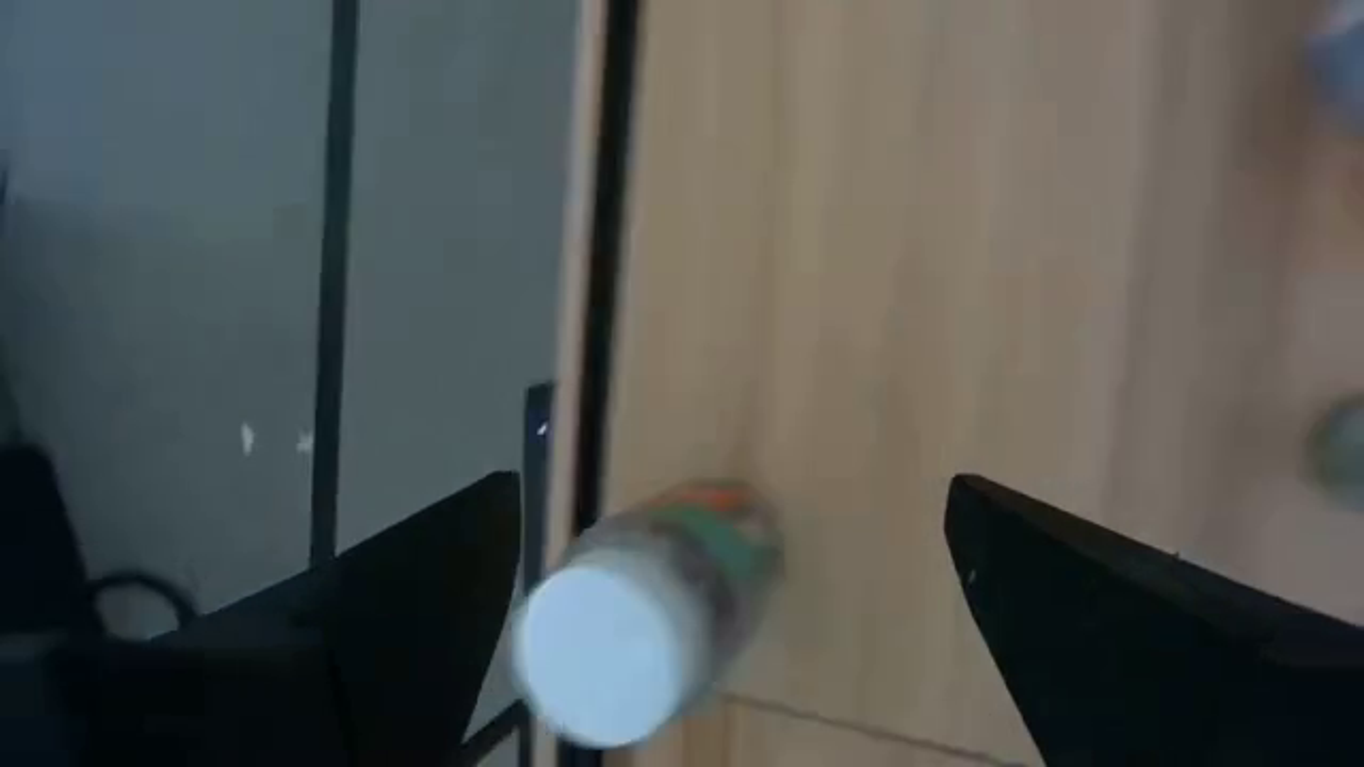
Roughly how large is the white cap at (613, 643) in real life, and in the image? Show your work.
Actual size ≈ 5.1 cm
Opposite edges: (542, 715), (679, 578)
Size in pixels = √((679 - 542)² + (715 - 578)²) = 194 px
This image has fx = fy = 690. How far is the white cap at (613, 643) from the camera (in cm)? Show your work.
Distance = focal length × actual size / size in pixels = 690 × 5.1 / 194 = 18.1 cm
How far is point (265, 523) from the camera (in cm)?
147.4
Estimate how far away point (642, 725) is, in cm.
17.3
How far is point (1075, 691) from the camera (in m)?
0.079
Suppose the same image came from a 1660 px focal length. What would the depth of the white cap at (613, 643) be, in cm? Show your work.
Distance = focal length × actual size / size in pixels = 1660 × 5.1 / 194 = 43.6 cm
